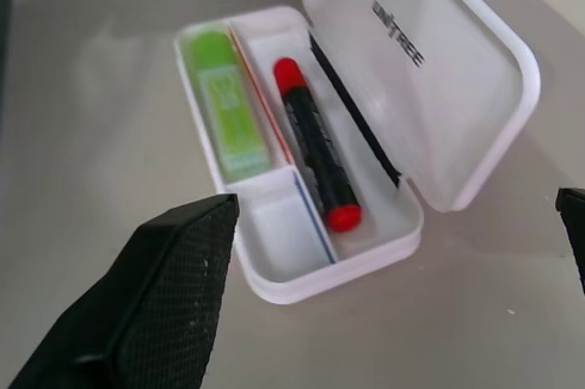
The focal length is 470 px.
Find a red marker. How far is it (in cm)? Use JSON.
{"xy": [314, 140], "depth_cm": 24.5}
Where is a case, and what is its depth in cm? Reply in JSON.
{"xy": [342, 254], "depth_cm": 22.3}
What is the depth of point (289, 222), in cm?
23.3
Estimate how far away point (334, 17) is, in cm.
29.1
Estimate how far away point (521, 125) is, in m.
0.174
